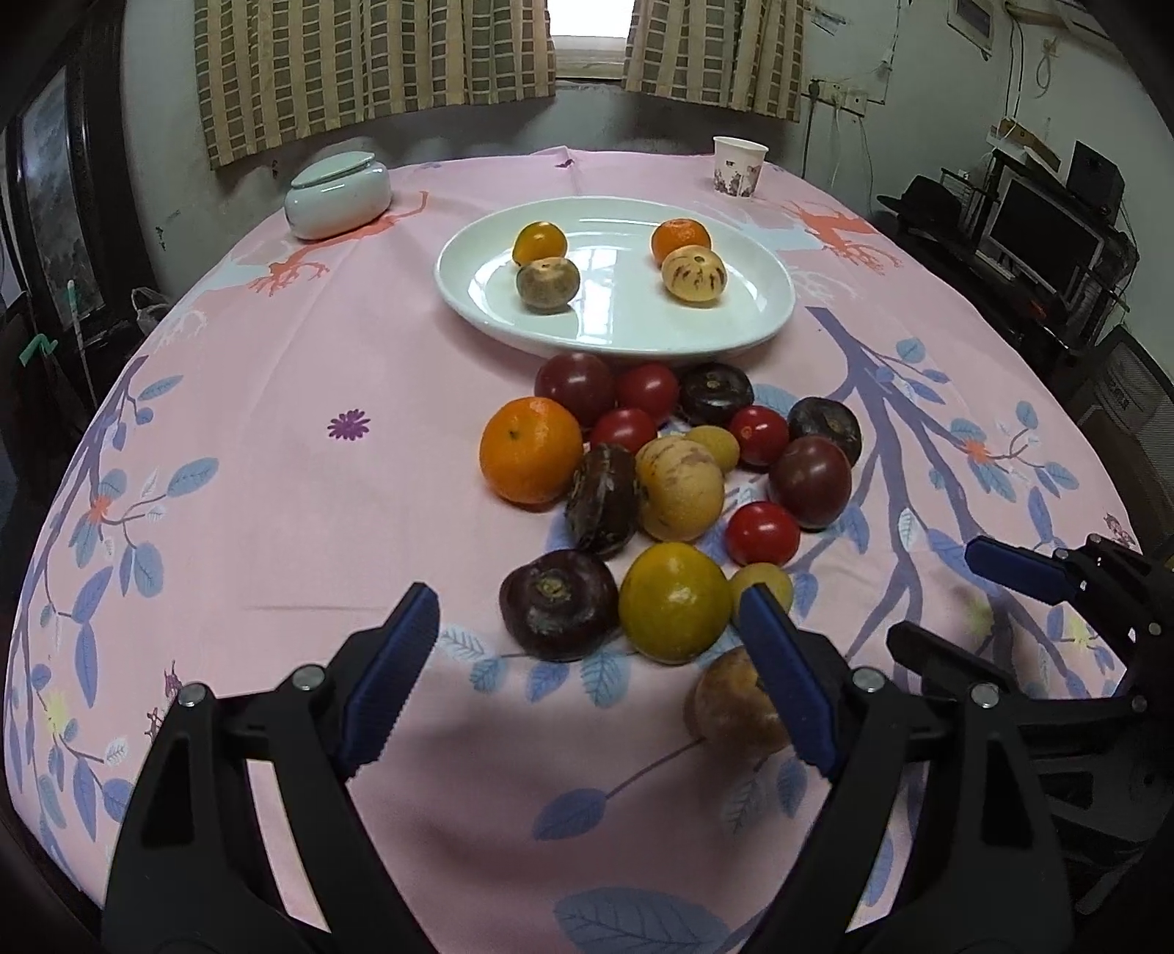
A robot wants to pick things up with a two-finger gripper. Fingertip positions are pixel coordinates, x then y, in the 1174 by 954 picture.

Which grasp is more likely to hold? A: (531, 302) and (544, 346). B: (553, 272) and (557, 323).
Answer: B

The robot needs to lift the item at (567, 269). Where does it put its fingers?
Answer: [[497, 290], [603, 291]]

